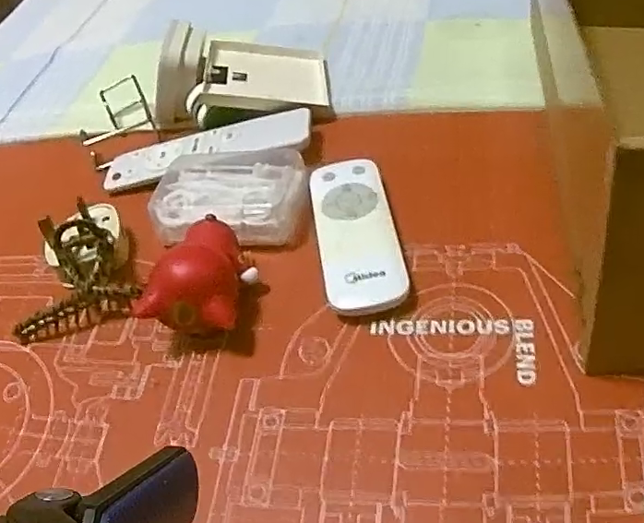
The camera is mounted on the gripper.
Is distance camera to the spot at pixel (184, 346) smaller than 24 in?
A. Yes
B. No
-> A
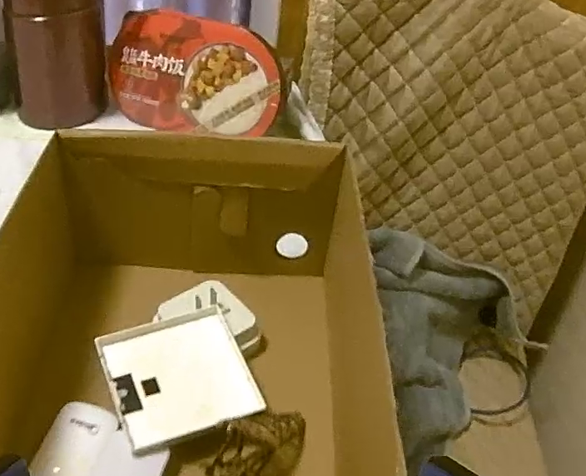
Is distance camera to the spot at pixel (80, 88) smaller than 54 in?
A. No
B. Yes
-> B
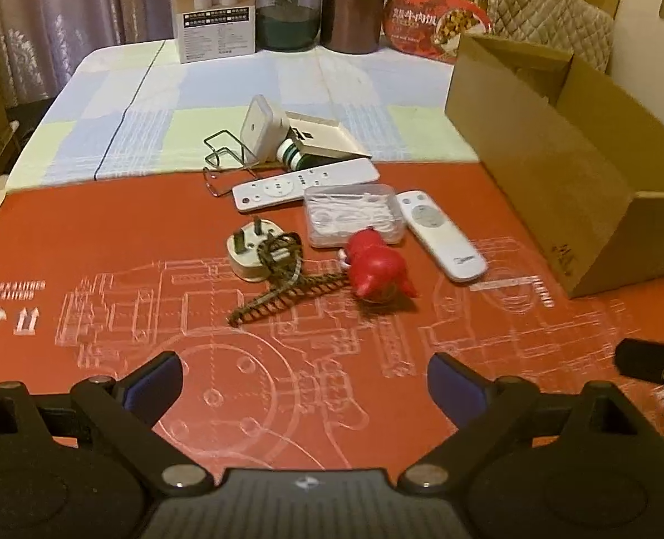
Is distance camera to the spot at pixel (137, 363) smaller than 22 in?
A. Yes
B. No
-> A
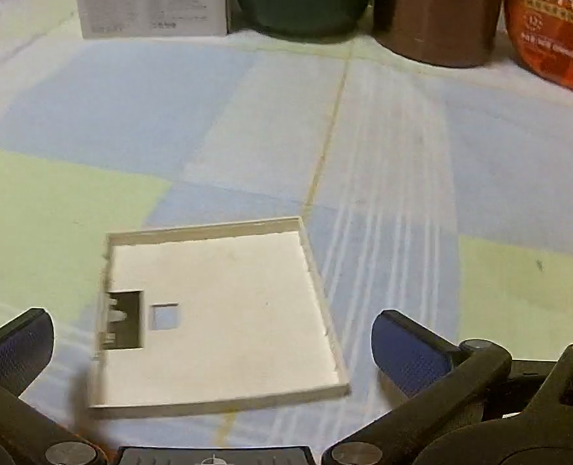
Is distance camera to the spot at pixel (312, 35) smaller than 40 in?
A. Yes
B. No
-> A
